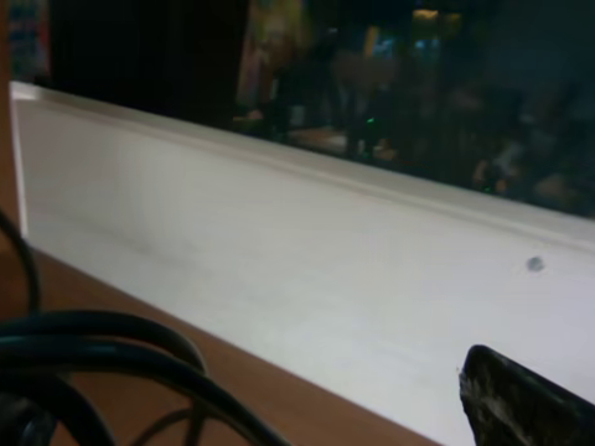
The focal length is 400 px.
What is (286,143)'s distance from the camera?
0.72m

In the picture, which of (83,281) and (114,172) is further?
(83,281)

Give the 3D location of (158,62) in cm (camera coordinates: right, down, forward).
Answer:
(-29.2, -33.6, 81.9)

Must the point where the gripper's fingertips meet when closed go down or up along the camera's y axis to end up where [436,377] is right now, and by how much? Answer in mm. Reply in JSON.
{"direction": "down", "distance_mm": 199}

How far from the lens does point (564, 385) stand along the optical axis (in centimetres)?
55.3

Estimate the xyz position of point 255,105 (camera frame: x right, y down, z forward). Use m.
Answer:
(-0.078, -0.216, 0.737)

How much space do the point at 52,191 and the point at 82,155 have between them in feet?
0.49

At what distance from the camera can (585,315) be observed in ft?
1.71

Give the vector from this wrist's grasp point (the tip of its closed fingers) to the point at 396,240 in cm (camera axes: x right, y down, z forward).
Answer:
(14.8, -0.9, 49.7)

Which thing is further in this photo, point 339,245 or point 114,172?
point 114,172

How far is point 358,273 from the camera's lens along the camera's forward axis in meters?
0.63

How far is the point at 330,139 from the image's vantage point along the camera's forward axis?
686 millimetres

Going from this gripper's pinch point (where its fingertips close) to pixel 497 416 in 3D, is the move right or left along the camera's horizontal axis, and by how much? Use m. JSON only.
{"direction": "right", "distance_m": 0.048}

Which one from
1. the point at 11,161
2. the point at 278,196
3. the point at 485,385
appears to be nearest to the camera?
the point at 485,385

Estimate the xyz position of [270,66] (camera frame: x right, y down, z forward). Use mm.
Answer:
(-48, -277, 707)

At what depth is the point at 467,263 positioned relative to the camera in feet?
1.83

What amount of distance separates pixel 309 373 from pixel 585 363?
15.86 inches

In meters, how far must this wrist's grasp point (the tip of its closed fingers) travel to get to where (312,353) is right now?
0.64

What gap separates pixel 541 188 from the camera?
22.18 inches

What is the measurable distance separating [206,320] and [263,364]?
145 mm

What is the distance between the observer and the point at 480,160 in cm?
58.9

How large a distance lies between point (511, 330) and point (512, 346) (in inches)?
0.95

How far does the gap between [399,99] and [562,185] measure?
24.8cm

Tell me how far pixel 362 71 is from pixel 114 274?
662 millimetres

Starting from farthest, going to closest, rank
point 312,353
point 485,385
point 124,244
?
1. point 124,244
2. point 312,353
3. point 485,385

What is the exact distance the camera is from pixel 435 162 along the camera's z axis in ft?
2.03
